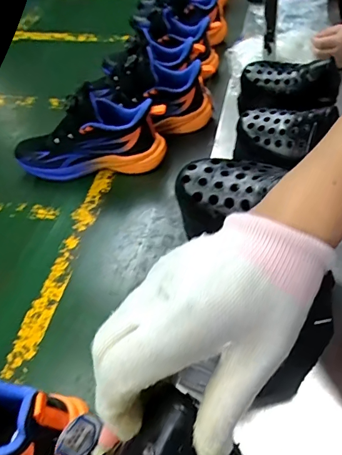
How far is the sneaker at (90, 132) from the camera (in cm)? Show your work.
Edges: (14, 153), (165, 139)
Real span parallel to the image plane ≈ 25.2 cm
Apparent span = √((165 - 14)² + (153 - 139)²) = 152 px
Focal length ≈ 410 px
Distance = focal length × real span / apparent span = 410 × 25.2 / 152 = 68.0 cm
